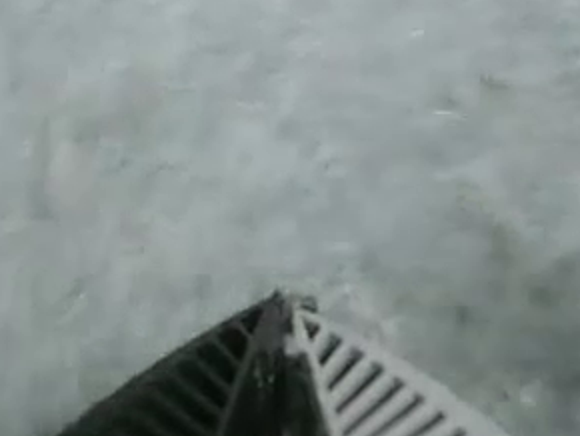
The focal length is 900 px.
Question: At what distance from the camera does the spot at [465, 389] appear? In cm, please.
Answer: 20.8 centimetres

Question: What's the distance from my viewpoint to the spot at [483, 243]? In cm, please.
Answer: 23.1 centimetres

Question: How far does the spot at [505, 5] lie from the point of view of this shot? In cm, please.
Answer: 28.3 centimetres

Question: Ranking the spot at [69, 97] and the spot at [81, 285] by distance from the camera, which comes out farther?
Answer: the spot at [69, 97]

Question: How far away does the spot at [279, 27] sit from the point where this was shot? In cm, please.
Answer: 30.0 centimetres

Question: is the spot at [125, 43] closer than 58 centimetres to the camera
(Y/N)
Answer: Y

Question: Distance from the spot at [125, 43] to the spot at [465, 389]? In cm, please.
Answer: 17.5 centimetres

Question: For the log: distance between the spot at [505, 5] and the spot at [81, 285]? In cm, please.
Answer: 15.6 centimetres

